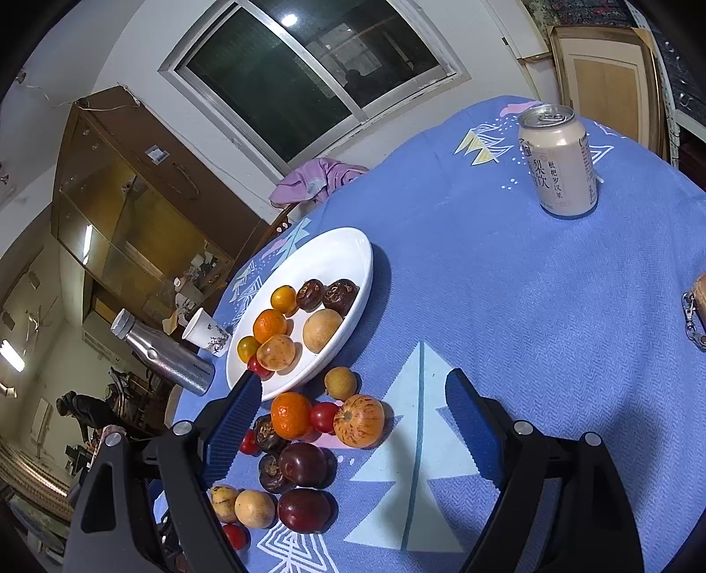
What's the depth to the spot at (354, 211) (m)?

About 0.46 metres from the camera.

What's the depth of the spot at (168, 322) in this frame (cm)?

Around 154 centimetres.

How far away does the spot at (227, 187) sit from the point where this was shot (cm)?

Roughly 134 centimetres.

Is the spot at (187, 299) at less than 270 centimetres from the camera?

Yes

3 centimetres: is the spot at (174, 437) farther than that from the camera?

Yes

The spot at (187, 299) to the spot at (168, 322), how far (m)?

approx 0.45 metres

